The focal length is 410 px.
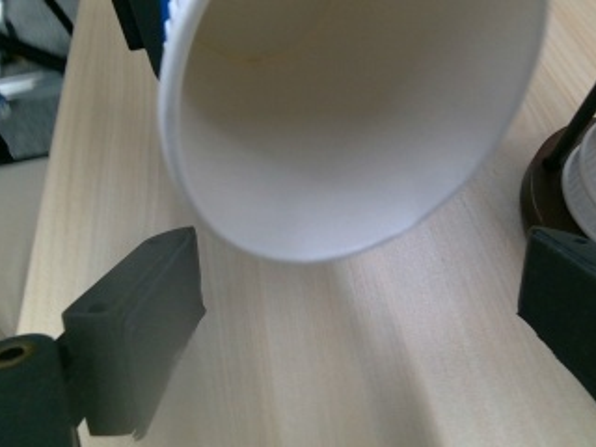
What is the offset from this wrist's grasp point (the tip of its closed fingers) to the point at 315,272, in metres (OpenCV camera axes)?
(-0.008, 0.016, 0.069)

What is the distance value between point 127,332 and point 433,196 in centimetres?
7.8

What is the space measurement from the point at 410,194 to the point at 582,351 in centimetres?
5.2

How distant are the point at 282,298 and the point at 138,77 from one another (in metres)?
0.17

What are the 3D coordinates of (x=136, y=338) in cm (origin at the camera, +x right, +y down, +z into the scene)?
(-2.7, 1.9, 6.9)

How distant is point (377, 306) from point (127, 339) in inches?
4.79

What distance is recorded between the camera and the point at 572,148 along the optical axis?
0.17m

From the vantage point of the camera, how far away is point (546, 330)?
0.280 feet

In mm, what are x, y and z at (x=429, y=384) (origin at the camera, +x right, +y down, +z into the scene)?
(51, 62, 153)

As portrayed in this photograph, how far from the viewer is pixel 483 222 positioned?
0.604ft

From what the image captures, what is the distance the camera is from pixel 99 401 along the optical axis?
0.220ft

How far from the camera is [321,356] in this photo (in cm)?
16.3

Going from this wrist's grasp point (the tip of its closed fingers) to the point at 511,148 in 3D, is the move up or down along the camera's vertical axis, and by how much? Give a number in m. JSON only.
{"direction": "up", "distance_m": 0.046}

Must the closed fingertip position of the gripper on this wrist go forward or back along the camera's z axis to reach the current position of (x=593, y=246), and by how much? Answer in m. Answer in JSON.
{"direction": "back", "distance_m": 0.031}

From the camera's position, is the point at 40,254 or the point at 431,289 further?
the point at 40,254

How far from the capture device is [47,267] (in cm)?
19.6

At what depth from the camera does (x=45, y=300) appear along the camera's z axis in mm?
187

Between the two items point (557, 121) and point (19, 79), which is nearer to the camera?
point (557, 121)

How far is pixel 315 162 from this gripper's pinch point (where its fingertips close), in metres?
0.03

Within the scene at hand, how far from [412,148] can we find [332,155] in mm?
22

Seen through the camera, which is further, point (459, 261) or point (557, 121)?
point (557, 121)

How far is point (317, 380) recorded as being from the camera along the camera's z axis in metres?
0.16

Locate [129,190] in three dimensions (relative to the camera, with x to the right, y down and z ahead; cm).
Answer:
(-8.6, -1.7, 21.4)

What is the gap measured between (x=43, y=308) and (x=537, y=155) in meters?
0.24

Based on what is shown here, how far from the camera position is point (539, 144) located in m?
0.20

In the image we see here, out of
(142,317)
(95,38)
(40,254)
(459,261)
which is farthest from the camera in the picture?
(95,38)

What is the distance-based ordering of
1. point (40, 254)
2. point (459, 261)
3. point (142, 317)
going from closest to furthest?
point (142, 317) → point (459, 261) → point (40, 254)
